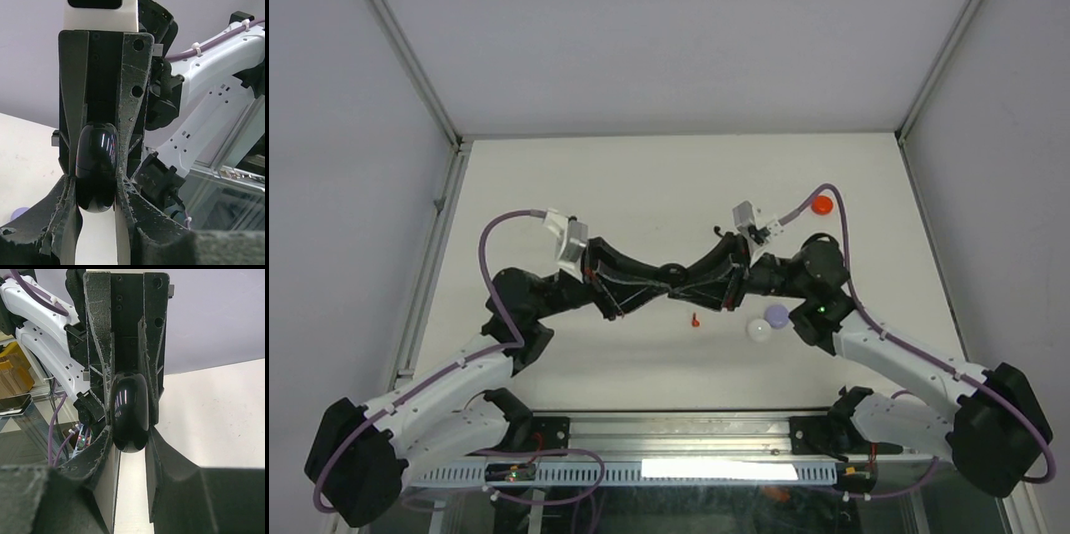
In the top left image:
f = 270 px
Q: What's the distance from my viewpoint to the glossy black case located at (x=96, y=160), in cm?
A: roughly 12.6 cm
